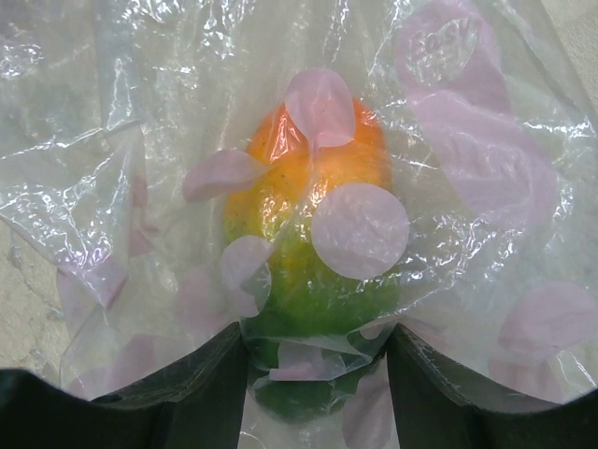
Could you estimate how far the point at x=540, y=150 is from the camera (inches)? 6.6
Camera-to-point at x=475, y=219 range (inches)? 6.5
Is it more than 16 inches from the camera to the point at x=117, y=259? no
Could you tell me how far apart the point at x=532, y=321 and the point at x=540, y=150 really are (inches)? 2.9
